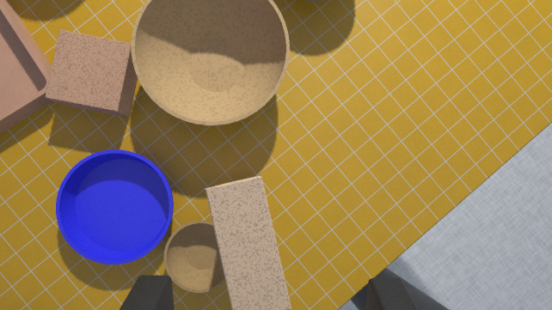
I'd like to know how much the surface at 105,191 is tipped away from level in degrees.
0°
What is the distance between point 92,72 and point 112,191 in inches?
5.5 inches
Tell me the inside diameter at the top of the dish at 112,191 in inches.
4.8 inches
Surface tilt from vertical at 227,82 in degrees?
90°
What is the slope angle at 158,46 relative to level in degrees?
48°
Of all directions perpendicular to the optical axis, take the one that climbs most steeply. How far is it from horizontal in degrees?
6°
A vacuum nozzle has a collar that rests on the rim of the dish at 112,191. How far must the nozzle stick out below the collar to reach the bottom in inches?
1.0 inches
